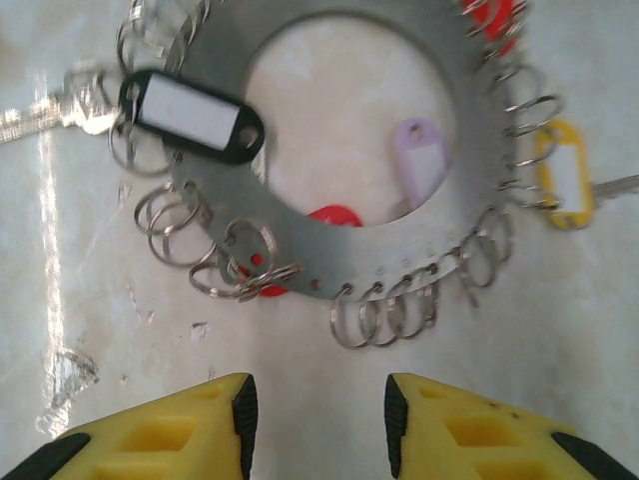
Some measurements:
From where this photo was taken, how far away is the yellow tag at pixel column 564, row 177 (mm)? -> 170
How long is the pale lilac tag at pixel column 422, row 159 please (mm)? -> 32
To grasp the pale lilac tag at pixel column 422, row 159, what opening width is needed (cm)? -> 2.1
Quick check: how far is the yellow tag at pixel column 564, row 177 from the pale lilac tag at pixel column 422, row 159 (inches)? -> 2.7
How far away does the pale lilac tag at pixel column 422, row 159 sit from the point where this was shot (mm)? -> 156
